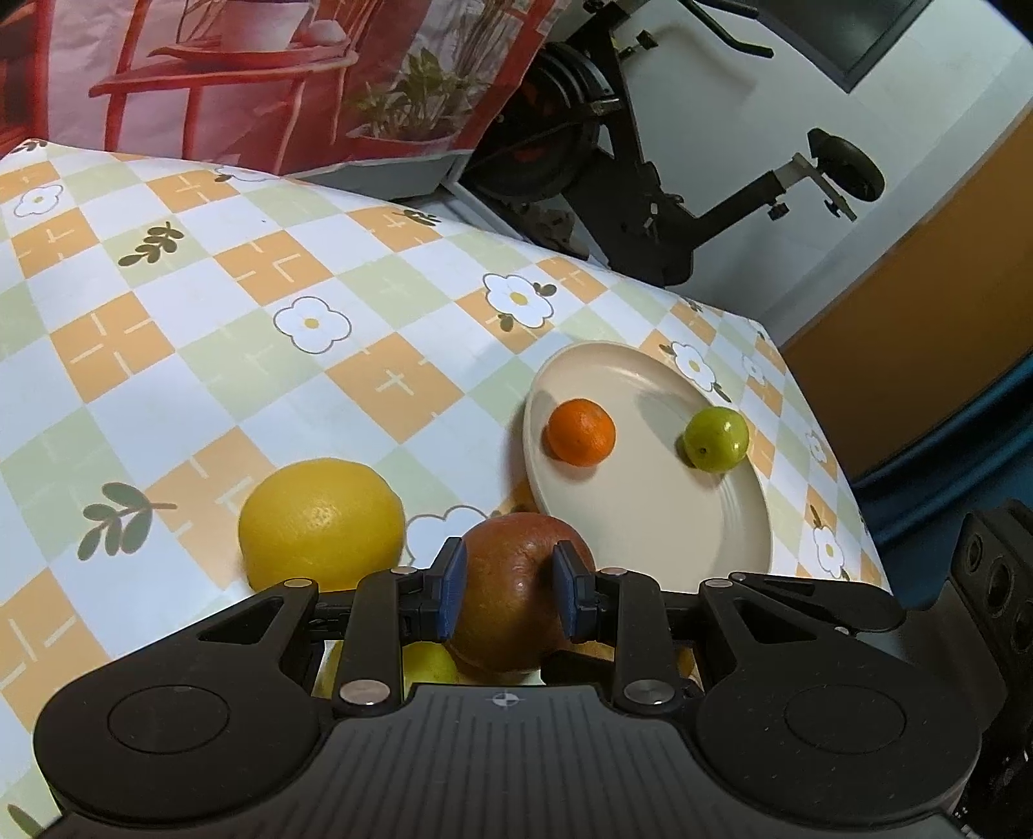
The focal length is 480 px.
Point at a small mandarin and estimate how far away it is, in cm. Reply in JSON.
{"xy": [579, 429], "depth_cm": 25.1}
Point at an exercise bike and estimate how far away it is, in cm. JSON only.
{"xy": [540, 150], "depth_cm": 111.8}
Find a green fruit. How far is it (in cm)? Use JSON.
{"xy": [715, 438], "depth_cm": 30.2}
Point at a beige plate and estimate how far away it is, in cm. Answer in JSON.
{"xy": [665, 519], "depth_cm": 28.5}
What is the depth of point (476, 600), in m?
0.15
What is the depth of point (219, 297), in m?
0.22
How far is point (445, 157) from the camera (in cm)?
106.5
